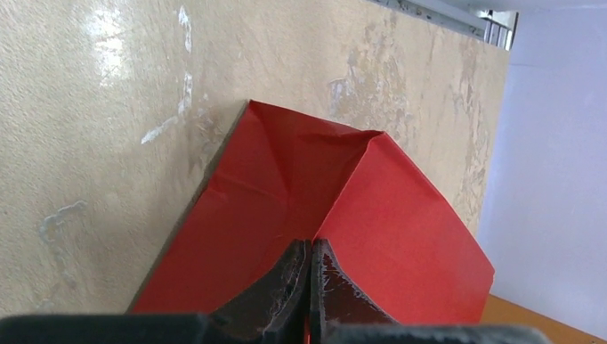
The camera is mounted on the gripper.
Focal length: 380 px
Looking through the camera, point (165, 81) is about 6.4 inches away.
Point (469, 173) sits 17.1 inches from the camera.
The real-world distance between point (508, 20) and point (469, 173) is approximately 8.1 inches.
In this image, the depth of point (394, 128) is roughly 11.7 inches.
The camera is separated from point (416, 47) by 11.7 inches.
